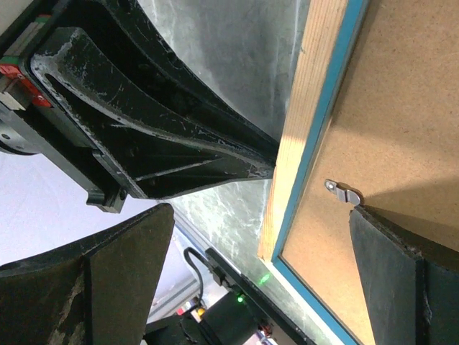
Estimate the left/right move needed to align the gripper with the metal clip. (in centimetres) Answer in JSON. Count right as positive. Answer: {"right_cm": 4.1}
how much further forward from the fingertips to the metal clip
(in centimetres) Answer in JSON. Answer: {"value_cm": 0.6}
